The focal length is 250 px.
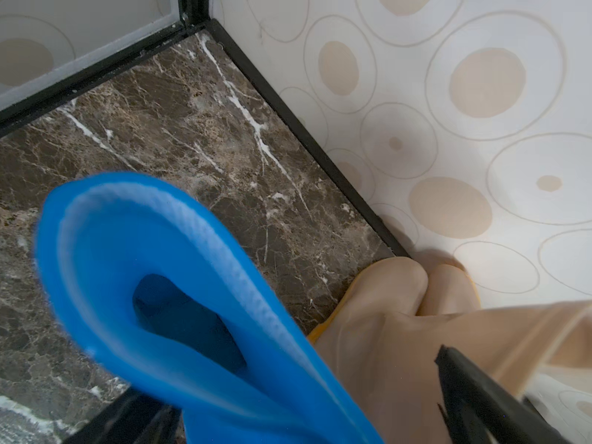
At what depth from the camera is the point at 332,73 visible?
308 millimetres

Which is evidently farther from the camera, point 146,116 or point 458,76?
point 146,116

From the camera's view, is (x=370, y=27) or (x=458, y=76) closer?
(x=458, y=76)

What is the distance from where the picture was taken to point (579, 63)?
16.4 cm

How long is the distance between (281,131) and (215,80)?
0.106 metres

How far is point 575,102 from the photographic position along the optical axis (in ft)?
0.584

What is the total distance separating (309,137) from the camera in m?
0.400

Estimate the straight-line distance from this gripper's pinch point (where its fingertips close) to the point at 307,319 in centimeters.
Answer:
25.2

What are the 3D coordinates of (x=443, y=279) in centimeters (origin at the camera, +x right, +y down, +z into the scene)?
(22.6, 8.3, 36.7)

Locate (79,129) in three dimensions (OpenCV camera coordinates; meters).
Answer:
(-0.233, -0.094, 0.284)

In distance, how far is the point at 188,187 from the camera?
0.312 metres

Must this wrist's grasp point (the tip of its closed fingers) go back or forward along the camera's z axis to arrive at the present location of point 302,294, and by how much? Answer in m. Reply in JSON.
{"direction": "forward", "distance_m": 0.244}

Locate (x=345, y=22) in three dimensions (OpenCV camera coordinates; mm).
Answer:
(52, -197, 258)

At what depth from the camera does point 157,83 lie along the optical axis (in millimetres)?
318

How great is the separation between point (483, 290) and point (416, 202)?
0.184 metres

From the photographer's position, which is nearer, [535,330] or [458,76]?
[535,330]

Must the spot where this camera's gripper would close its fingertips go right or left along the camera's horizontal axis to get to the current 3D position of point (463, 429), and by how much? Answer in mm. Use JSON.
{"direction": "right", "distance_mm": 48}

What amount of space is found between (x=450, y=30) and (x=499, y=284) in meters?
0.335

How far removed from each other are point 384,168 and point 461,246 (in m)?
0.160

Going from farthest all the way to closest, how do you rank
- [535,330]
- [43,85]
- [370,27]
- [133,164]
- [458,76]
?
[43,85]
[133,164]
[370,27]
[458,76]
[535,330]

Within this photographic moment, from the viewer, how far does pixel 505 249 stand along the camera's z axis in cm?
30.9

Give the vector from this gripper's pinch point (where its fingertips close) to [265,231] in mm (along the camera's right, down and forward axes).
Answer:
(-46, -38, 240)

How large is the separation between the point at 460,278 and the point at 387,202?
6.20 inches

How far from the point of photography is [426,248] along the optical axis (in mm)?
407

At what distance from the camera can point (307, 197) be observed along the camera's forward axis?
0.364 m

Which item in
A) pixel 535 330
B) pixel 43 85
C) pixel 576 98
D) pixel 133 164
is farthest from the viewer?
pixel 43 85

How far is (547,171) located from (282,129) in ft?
1.007
